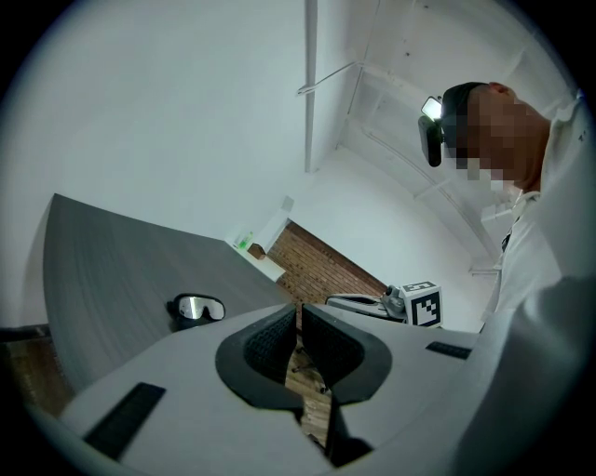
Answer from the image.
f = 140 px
the camera and point (321, 290) more than 3m apart?

no

How far from the camera would you say point (348, 158) is?

2.22m

What's the depth to point (294, 105)?

0.85m

Give me the range from the camera to point (358, 134).

1.84m

Depth to point (310, 244), please.

2.26m

What's the distance from my viewpoint to point (363, 274)?

2.13m

How far away from the viewer does point (304, 196) sit?

2.18m

Estimate, in the real 3D scene, the distance from point (358, 134) to point (310, 244).

1.99m

